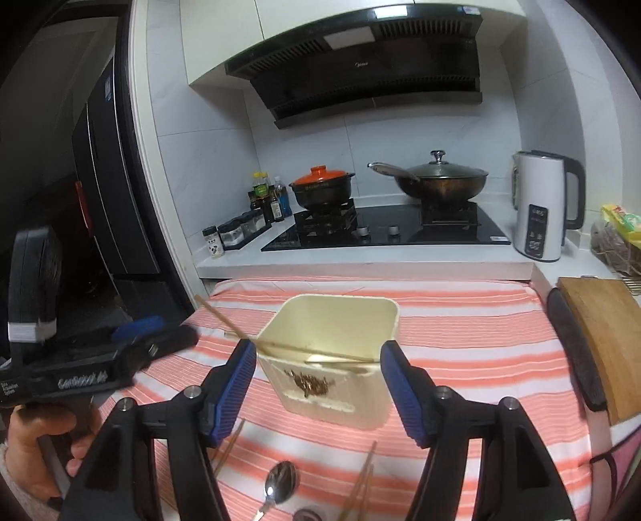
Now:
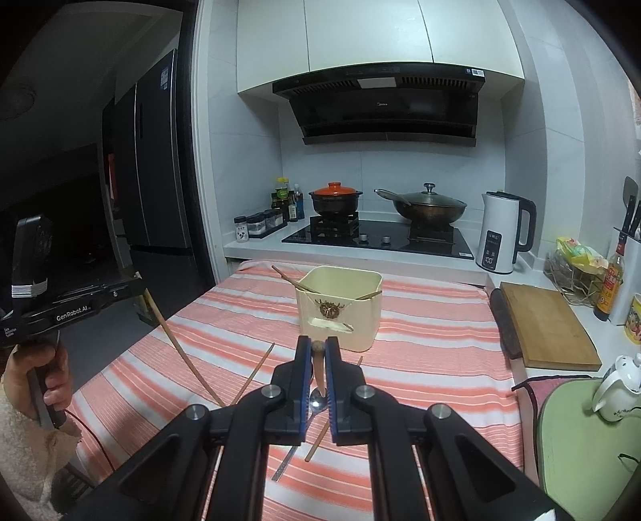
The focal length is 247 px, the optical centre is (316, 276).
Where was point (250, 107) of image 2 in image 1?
[207, 99]
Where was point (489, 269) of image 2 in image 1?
[535, 257]
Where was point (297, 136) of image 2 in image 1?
[268, 121]
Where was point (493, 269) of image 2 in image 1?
[540, 257]
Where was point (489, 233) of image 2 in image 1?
[532, 208]
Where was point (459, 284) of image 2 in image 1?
[499, 282]
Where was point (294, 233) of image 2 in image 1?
[276, 237]
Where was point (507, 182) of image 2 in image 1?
[524, 143]
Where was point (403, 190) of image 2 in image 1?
[407, 164]
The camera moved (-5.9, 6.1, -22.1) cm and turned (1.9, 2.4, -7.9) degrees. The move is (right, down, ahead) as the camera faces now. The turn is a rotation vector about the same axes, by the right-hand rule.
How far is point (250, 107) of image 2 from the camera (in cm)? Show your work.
Same point in image 1: (207, 99)
Lens distortion: too large to triangulate
Depth by eye ≈ 101.9 cm
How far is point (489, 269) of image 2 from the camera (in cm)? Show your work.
Same point in image 1: (535, 257)
Lens distortion: too large to triangulate
Depth by eye ≈ 64.1 cm
